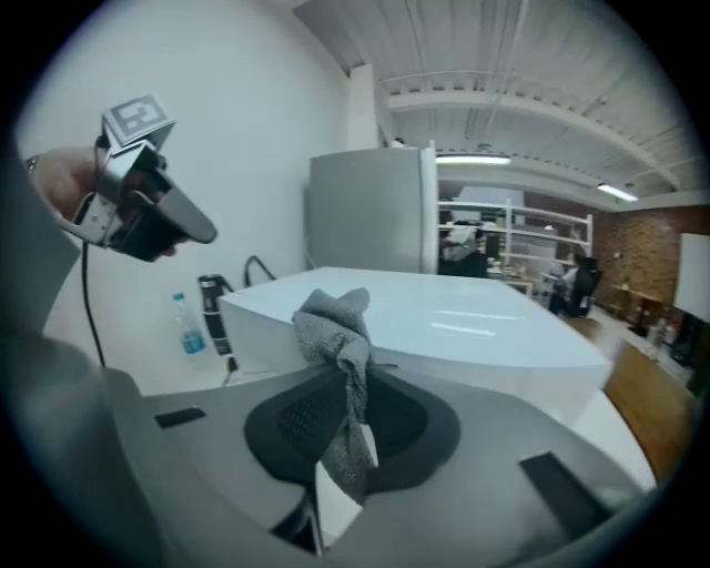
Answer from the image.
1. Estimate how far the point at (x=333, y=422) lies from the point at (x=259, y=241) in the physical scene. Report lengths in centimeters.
roughly 70.4 cm
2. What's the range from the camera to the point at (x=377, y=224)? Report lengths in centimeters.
Approximately 67.7 cm.
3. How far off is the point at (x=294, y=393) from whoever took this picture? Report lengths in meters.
That's 0.062 m.
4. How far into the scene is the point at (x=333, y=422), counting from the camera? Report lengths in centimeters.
Estimated at 8.0 cm.
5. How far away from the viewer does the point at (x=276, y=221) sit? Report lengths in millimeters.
Maybe 689 mm.
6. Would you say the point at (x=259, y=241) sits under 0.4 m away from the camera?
no
